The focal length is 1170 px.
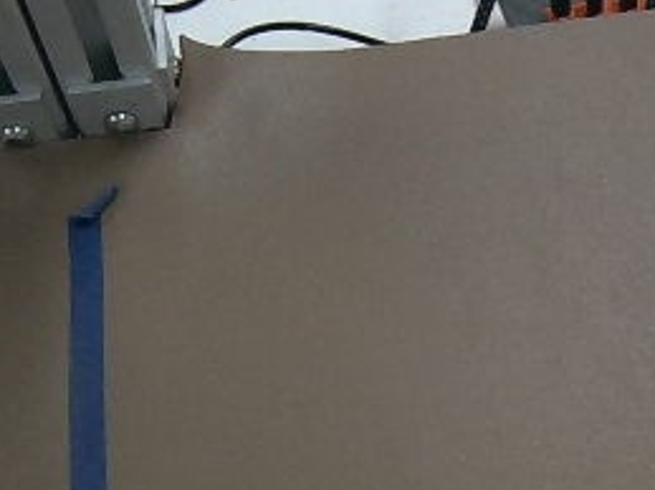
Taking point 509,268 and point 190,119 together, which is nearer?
point 509,268

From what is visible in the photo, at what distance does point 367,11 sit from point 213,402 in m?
0.28

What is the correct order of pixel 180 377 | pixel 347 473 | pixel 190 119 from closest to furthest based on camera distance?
pixel 347 473 → pixel 180 377 → pixel 190 119

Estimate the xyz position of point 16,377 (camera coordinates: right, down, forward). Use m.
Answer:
(-0.090, 0.039, 0.349)

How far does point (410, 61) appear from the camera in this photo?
407mm

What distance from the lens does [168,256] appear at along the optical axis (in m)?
0.37

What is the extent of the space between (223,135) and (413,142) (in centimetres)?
6.2

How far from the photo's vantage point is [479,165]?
38.0 cm

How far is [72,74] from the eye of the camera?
1.217 feet

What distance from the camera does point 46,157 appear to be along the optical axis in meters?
0.39

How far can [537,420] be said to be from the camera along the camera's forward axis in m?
0.33

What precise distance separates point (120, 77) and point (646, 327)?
0.586 ft

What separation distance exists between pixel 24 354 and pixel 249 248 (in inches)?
2.89

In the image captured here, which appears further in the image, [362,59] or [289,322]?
[362,59]

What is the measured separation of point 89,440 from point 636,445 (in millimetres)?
154

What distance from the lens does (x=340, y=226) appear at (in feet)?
1.22

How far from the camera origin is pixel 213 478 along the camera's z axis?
0.33 meters

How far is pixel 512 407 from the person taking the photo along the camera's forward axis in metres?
0.33

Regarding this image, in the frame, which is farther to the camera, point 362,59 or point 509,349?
point 362,59

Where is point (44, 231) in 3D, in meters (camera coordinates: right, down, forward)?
(-0.087, -0.004, 0.377)

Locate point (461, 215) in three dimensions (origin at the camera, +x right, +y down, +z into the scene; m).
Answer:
(0.042, -0.009, 0.369)

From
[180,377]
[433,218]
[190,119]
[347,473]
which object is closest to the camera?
[347,473]

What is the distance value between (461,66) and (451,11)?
170 millimetres
